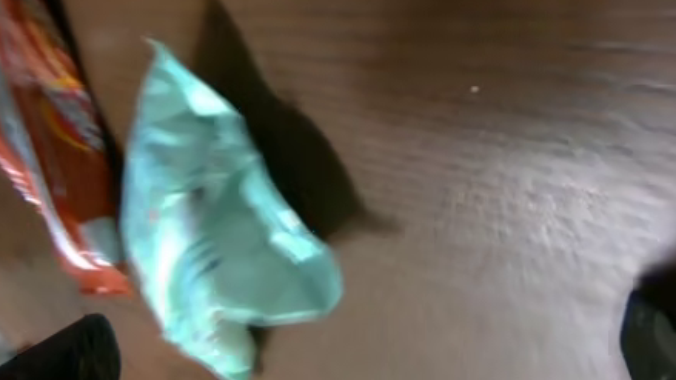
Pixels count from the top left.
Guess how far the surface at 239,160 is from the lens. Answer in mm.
135mm
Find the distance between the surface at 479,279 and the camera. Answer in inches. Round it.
5in
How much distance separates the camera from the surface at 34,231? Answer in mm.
359mm
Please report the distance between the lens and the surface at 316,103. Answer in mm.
127mm
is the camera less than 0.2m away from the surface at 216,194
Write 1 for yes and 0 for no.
1
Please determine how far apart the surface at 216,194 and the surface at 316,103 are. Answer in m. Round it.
0.04m
